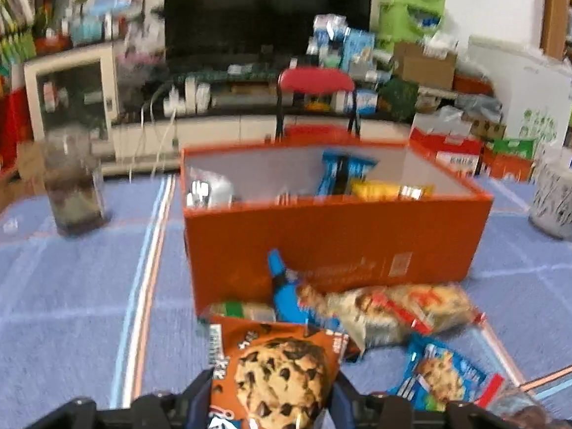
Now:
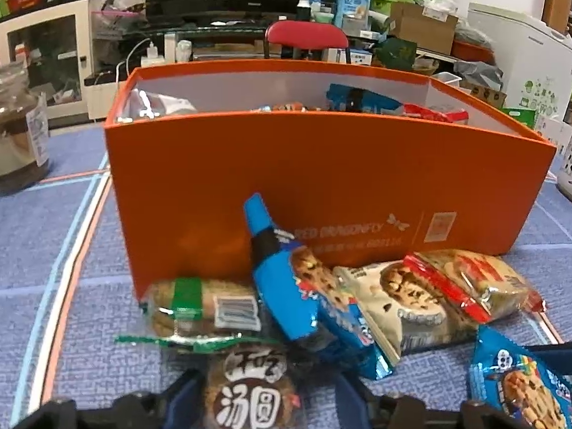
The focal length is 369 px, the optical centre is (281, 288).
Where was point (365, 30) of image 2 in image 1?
[370, 71]
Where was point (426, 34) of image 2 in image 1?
[428, 72]
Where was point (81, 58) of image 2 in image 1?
[107, 102]
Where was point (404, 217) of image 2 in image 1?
[373, 259]
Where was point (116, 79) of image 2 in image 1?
[141, 121]
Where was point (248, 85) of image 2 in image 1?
[266, 159]
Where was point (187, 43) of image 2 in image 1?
[206, 88]
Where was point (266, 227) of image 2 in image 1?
[281, 271]
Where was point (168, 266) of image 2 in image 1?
[220, 294]
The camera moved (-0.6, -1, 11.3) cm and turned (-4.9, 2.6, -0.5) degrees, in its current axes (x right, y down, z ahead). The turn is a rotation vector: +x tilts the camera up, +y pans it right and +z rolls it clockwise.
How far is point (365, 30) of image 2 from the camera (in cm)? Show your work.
Match in image 1: (370, 71)
Lens distortion: too large to triangulate
Depth ≈ 127.9 cm
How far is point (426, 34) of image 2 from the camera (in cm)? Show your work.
Match in image 1: (428, 72)
Lens distortion: too large to triangulate
Depth ≈ 131.3 cm
